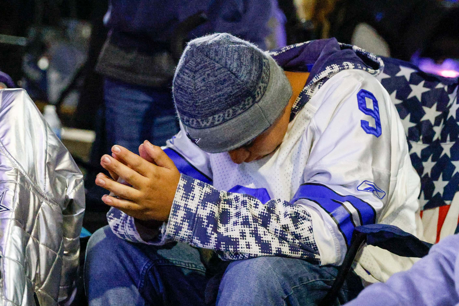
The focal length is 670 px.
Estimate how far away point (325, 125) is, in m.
1.29
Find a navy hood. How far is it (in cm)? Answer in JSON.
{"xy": [323, 62], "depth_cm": 137.2}
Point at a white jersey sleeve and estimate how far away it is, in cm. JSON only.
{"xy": [351, 159], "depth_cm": 120.8}
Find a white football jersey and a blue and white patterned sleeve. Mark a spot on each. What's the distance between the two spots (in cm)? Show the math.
White football jersey: pixel (328, 170), depth ~ 120.7 cm
Blue and white patterned sleeve: pixel (228, 223), depth ~ 116.1 cm
Offset in the image plane ~ 20.2 cm
Depth offset = 120.7 - 116.1 = 4.6 cm
Total distance = sqrt(offset in the image plane**2 + depth offset**2) = sqrt(20.2**2 + 4.6**2) = 20.7 cm
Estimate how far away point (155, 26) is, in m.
1.83
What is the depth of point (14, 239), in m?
1.08
